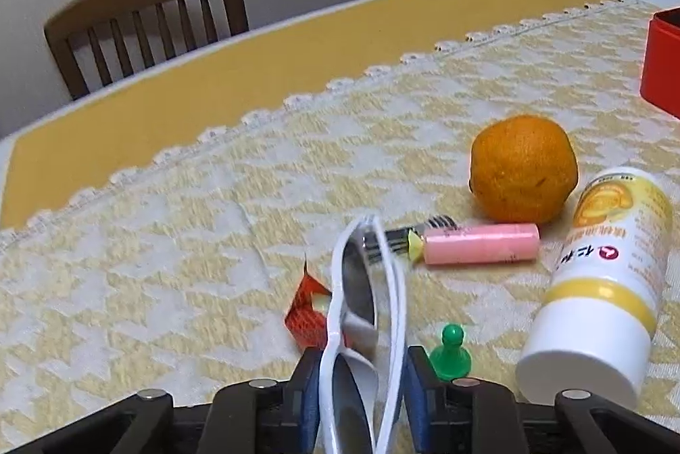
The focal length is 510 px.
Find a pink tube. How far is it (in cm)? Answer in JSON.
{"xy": [482, 243], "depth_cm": 22.4}
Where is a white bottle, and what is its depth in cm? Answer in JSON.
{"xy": [591, 335], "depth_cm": 14.3}
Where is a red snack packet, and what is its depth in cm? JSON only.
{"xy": [305, 323], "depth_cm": 20.4}
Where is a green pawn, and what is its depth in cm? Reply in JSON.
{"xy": [452, 362], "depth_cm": 18.1}
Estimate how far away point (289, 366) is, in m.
0.20
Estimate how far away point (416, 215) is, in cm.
26.2
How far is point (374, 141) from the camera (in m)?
0.32
